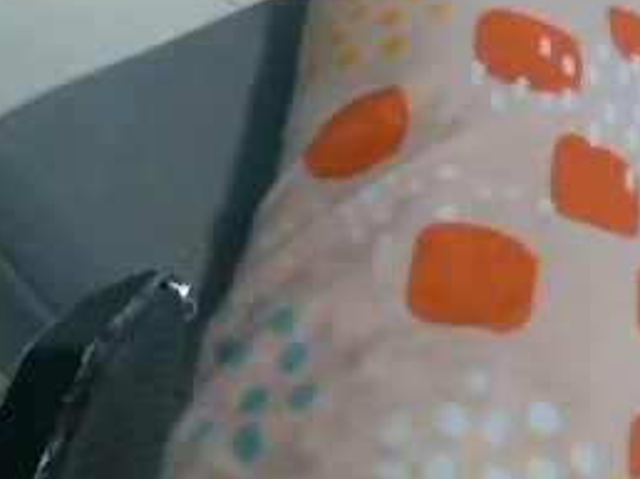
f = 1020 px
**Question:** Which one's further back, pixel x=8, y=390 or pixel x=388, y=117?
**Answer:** Pixel x=388, y=117

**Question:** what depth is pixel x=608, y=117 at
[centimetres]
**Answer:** ~50 centimetres

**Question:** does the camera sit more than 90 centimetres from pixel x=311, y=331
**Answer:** No

